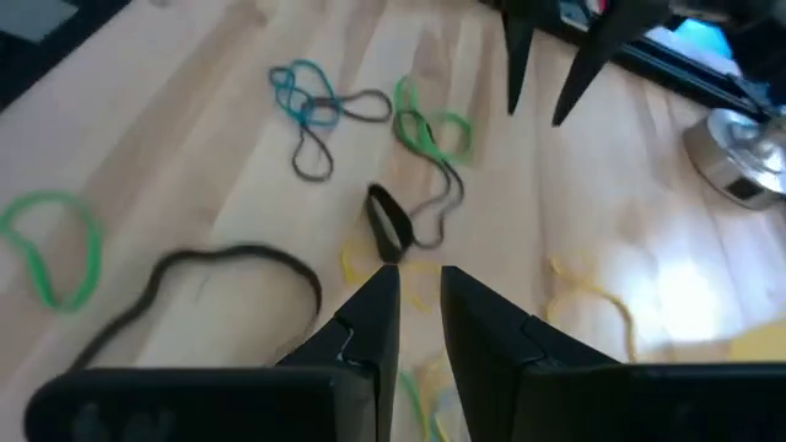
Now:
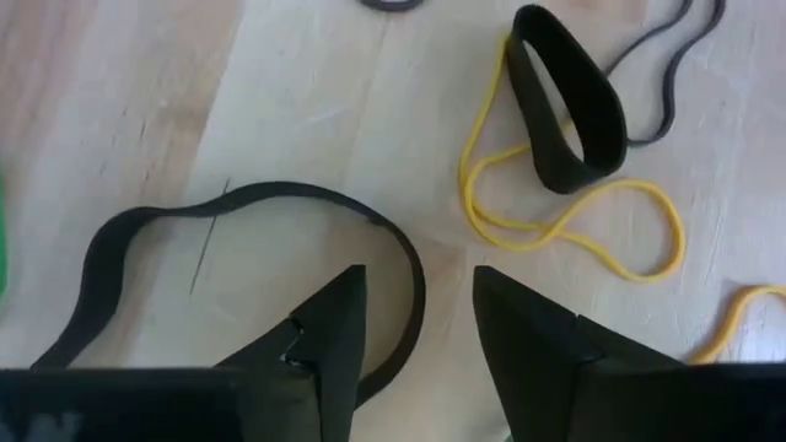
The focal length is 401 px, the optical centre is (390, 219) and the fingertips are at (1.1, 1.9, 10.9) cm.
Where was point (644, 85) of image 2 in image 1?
[430, 223]
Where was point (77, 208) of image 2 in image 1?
[143, 248]
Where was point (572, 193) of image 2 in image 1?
[397, 267]
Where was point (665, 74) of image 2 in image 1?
[439, 219]
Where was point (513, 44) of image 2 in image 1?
[368, 198]
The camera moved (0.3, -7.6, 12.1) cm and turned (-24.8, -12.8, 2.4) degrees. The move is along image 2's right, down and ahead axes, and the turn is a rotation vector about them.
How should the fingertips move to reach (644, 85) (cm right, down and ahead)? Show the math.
Same point in image 1: (430, 223)
Lens distortion: small
Without the rotation = (430, 223) rotated by (24.8, 12.8, -2.4) degrees = (531, 29)
Shift in x = 531 − 644 = -113 px
Pixels from centre = 531 − 390 = 141 px
Depth = (focal length × move right − pixels from centre × move ahead) ÷ shift = (401 × 0.3 − 141 × 12.1) ÷ (-113) = (120.3 − 1706.1) ÷ (-113) = -1585.8 ÷ (-113) = 14.0 cm
Right of the camera ≈ 9.0 cm
Down from the camera ≈ -4.8 cm
From the fingertips = (right, down, depth) − fingertips = (9.0, -4.8, 14.0) − (1.1, 1.9, 10.9) = (7.9, -6.7, 3.1) cm
If I closed now, would that point be between the fingertips? no
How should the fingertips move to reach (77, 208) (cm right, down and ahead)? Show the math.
Same point in image 1: (143, 248)
Lens distortion: small
Without the rotation = (143, 248) rotated by (24.8, 12.8, -2.4) degrees = (242, 82)
Shift in x = 242 − 77 = 165 px
Pixels from centre = 242 − 390 = -148 px
Depth = (focal length × move right − pixels from centre × move ahead) ÷ shift = (401 × 0.3 − (-148) × 12.1) ÷ 165 = (120.3 − (-1790.8)) ÷ 165 = 1911.1 ÷ 165 = 11.6 cm
Right of the camera = (x − centre x) × depth ÷ focal length = (77 − 390) × 11.6 ÷ 401 = -9.1 cm
Down from the camera = (y − centre y) × depth ÷ focal length = (208 − 219) × 11.6 ÷ 401 = -0.3 cm
From the fingertips = (right, down, depth) − fingertips = (-9.1, -0.3, 11.6) − (1.1, 1.9, 10.9) = (-10.2, -2.2, 0.7) cm
If I closed now, would that point be between the fingertips? no
